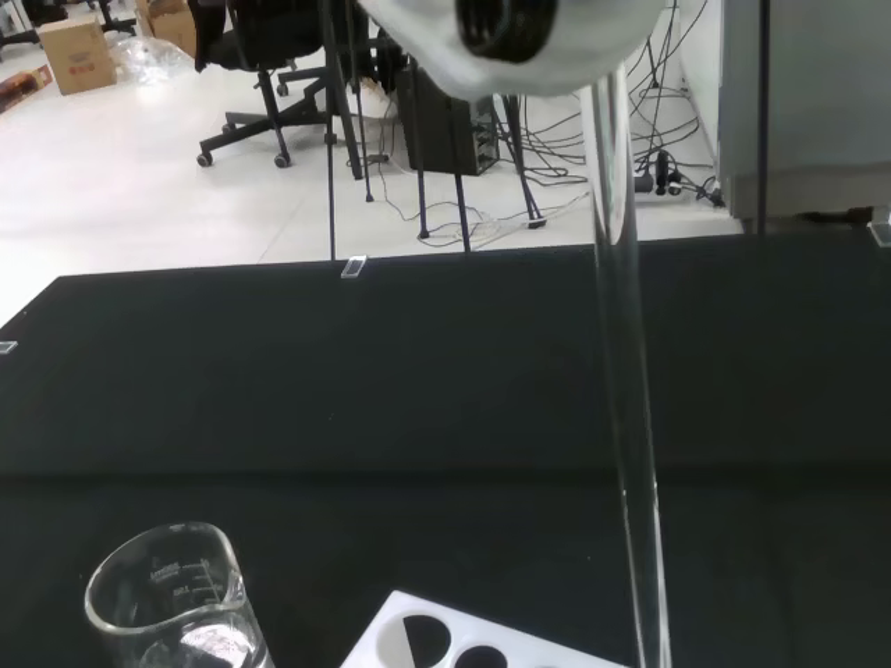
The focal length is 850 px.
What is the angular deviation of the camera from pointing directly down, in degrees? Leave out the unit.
59
